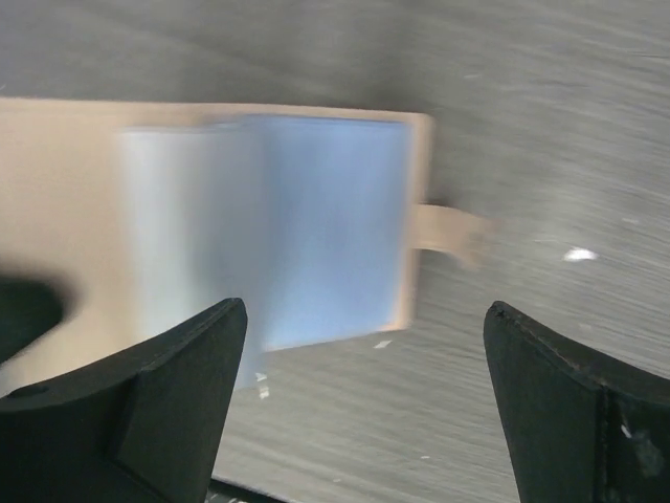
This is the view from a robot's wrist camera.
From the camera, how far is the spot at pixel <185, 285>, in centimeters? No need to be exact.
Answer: Approximately 13 centimeters
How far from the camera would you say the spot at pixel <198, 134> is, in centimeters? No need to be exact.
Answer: Approximately 12 centimeters
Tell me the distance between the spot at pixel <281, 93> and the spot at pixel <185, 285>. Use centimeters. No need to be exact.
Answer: Approximately 11 centimeters
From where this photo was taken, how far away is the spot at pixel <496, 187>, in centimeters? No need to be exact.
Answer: Approximately 20 centimeters
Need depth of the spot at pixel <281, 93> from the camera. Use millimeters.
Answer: Approximately 210 millimeters
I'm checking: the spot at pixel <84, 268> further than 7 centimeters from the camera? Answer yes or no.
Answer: Yes
